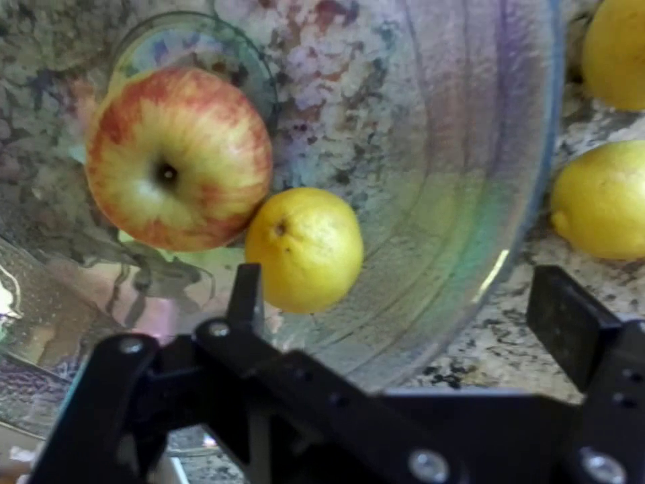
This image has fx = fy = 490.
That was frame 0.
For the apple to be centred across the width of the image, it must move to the right.
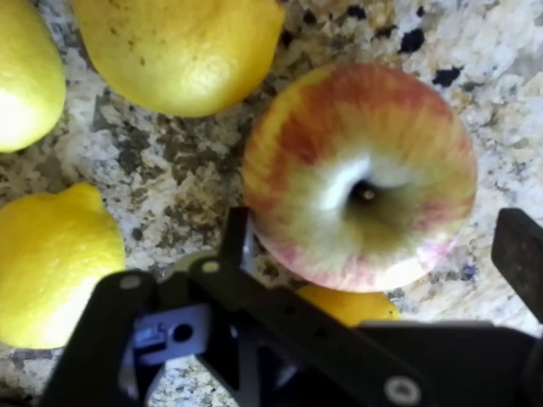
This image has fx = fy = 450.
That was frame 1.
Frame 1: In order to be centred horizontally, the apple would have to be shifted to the left.
